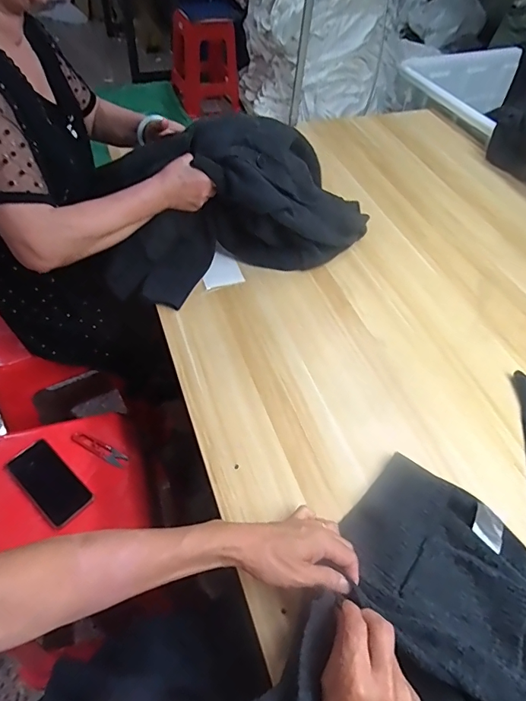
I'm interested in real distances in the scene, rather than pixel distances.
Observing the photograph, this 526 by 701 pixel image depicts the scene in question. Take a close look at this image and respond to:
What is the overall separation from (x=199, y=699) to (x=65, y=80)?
0.952m

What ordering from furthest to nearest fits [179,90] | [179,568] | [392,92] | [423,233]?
[179,90], [392,92], [423,233], [179,568]

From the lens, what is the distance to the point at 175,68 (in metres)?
2.437

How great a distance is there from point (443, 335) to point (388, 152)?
61.1 cm

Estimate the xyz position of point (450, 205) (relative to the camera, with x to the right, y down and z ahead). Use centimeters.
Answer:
(43.9, -33.9, 102.8)

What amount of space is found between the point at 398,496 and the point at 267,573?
0.221 meters

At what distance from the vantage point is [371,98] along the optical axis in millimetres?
2258

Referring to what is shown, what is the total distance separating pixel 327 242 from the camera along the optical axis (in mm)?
848

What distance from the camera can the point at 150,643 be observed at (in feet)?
1.823

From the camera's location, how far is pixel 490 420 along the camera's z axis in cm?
66.0

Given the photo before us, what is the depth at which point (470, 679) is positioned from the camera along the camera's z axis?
0.415 metres

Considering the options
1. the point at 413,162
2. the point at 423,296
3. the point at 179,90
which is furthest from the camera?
the point at 179,90

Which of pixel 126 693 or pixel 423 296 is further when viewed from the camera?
pixel 423 296

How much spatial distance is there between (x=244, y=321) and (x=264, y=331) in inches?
1.54

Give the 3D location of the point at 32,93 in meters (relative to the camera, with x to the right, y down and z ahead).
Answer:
(-0.348, -0.387, 0.662)

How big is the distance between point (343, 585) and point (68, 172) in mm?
716

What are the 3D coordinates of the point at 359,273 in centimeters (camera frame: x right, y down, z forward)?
(18.5, -14.8, 84.3)

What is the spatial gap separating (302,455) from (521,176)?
979 millimetres

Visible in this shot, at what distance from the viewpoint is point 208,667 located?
522 millimetres

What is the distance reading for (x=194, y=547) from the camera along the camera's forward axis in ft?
1.407

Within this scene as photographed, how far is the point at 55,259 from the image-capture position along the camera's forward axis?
59.2 centimetres

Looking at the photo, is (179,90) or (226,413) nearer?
(226,413)
